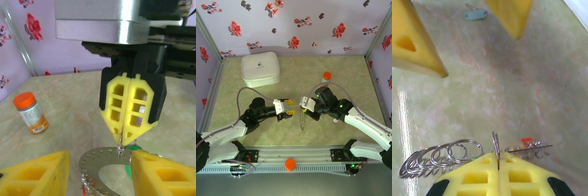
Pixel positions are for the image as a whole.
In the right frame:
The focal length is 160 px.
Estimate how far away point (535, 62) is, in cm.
32.0
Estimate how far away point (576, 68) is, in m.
0.327
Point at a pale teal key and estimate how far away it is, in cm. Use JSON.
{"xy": [474, 15], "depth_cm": 33.6}
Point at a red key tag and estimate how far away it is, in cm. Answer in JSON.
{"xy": [526, 139], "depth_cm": 26.7}
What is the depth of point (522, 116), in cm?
28.0
